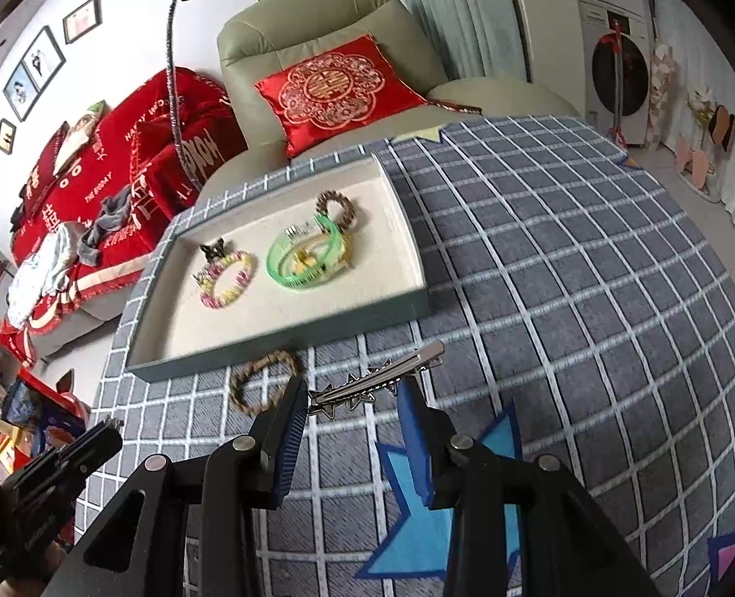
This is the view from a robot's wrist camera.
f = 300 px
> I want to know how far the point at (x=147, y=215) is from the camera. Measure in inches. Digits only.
29.1
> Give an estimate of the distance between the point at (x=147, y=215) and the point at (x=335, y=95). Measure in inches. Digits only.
26.6
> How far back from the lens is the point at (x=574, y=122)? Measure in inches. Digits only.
13.2
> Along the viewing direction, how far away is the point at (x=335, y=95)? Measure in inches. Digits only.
27.7
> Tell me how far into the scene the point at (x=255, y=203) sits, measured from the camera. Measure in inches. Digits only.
13.5
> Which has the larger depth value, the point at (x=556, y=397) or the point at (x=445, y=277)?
point at (x=445, y=277)
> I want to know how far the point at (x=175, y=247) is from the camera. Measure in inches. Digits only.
13.7
